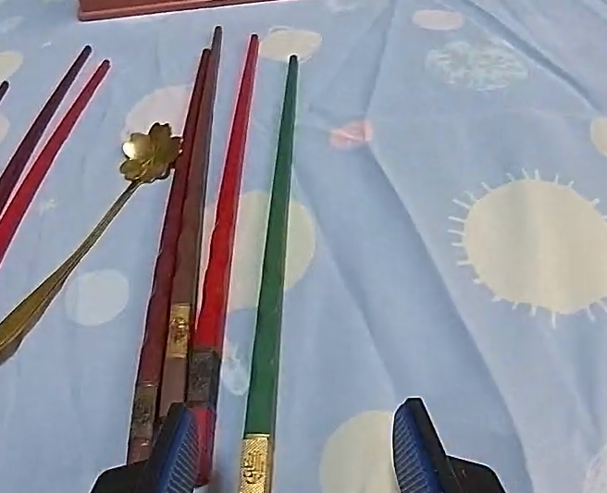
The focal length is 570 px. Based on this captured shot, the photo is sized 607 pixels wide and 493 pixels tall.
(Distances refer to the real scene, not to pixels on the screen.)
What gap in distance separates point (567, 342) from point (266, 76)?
0.186 m

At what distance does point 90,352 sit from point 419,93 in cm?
17.8

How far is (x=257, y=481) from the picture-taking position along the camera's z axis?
133 mm

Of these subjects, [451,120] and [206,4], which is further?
[206,4]

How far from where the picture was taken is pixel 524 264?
7.11 inches

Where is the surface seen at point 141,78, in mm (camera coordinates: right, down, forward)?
(-83, -87, 278)

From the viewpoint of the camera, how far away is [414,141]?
22.8 centimetres

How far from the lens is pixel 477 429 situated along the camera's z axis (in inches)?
5.58

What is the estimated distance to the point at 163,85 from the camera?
27.1 cm

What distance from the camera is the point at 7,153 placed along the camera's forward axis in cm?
24.4

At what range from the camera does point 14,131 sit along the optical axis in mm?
257

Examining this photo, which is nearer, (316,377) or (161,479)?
(161,479)

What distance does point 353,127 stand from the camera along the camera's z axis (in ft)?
0.773

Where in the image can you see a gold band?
(254, 470)

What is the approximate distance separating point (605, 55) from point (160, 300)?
272 mm

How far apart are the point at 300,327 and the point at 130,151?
4.45 inches

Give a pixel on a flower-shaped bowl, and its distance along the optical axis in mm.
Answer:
(83, 247), 198 mm

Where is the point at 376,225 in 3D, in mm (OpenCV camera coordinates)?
(25, -7, 196)

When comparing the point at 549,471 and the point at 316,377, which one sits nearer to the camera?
the point at 549,471
